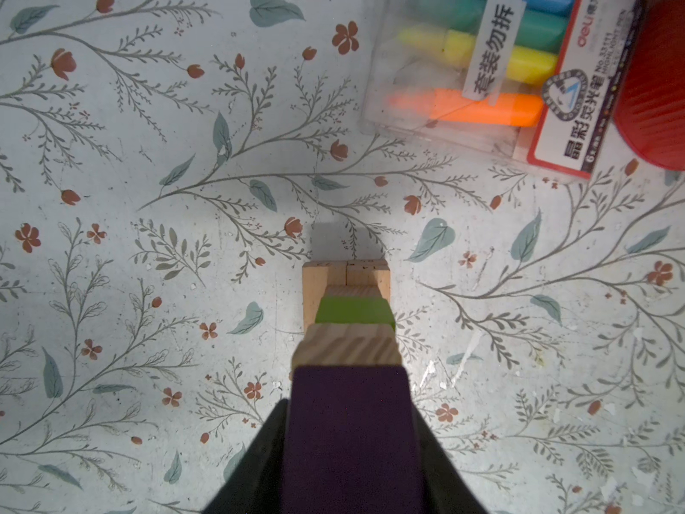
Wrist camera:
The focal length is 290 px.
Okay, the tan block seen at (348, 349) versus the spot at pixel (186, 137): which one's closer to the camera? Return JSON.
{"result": "tan block seen at (348, 349)"}
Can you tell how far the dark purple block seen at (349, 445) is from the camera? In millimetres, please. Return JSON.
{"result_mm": 64}
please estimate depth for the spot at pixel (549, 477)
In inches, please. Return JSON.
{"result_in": 8}
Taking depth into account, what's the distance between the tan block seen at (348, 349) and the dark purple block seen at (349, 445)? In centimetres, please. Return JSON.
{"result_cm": 2}
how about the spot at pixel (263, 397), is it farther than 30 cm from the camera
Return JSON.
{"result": false}
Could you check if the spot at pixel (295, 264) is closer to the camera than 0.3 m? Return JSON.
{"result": true}
